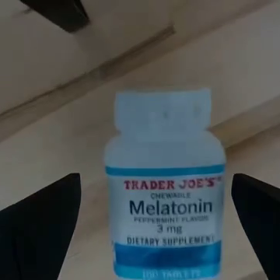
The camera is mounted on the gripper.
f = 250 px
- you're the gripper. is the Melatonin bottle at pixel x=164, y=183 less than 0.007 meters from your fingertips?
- nope
